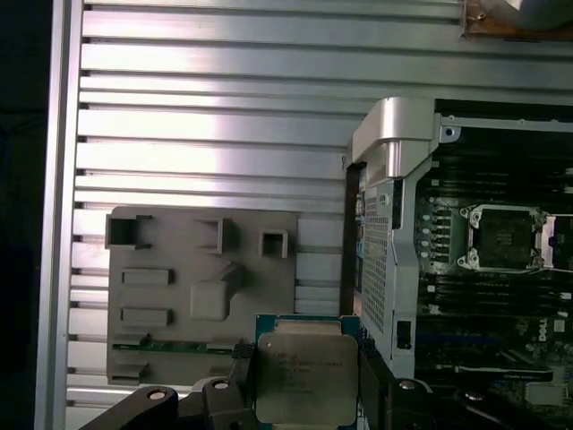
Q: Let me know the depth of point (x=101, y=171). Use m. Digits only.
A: 0.427
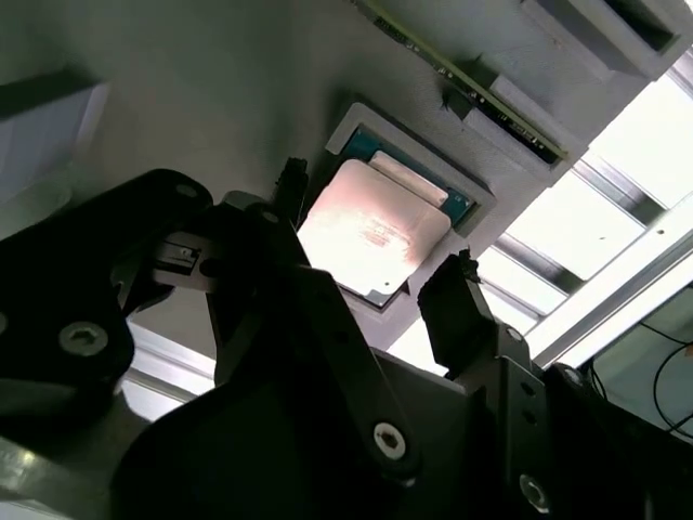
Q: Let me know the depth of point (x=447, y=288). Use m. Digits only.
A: 0.139
